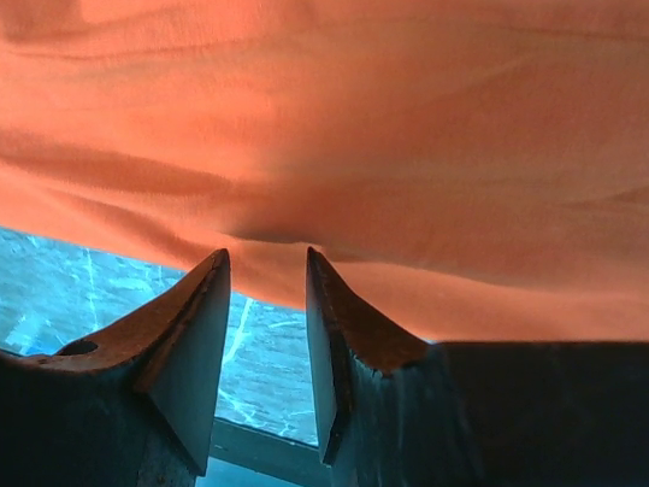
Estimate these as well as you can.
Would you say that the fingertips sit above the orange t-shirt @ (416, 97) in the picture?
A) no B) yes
A) no
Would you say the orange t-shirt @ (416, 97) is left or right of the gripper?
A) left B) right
B) right
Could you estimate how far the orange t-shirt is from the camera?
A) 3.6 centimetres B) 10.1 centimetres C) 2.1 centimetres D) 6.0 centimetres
B) 10.1 centimetres
